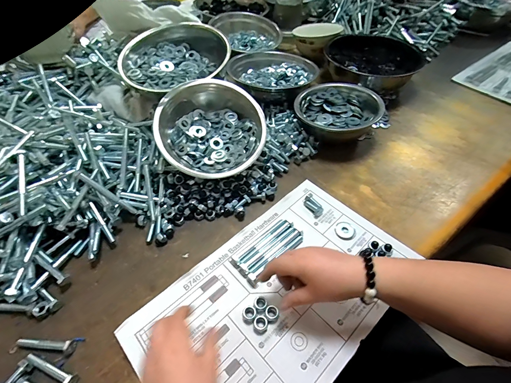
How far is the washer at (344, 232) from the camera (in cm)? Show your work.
Edges: (334, 231), (355, 231)
Physical span: about 3.3 cm
Apparent span = 355 - 334 = 21 px
Focal length: about 270 px
Depth = focal length * physical span / apparent span = 270 * 3.3 / 21 = 42.4 cm
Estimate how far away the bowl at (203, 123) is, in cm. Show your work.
Edges: (152, 129), (267, 129)
Physical span: about 20.5 cm
Apparent span = 267 - 152 = 115 px
Depth = focal length * physical span / apparent span = 270 * 20.5 / 115 = 48.1 cm
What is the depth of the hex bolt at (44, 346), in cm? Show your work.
Edges: (15, 346), (75, 347)
Physical span: about 7.5 cm
Apparent span = sqrt((75 - 15)^2 + (347 - 346)^2) = 60 px
Depth = focal length * physical span / apparent span = 270 * 7.5 / 60 = 33.8 cm
